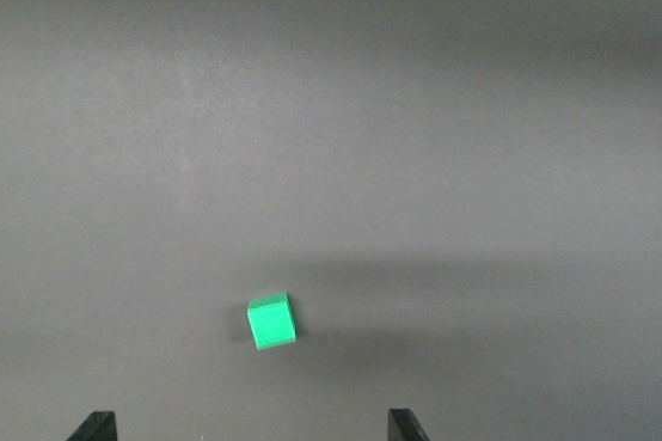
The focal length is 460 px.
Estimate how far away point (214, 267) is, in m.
0.422
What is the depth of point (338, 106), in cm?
39.4
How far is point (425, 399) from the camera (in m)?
0.441
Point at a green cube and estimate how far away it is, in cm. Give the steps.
Pixel: (270, 314)
Edges: (265, 297), (277, 344)
Span in pixels = √((277 − 265)² + (344 − 297)²) = 49 px
Physical span ≈ 4.2 cm
Distance from the camera = focal length × physical span ÷ span in pixels = 460 × 4.2 ÷ 49 = 39.4 cm
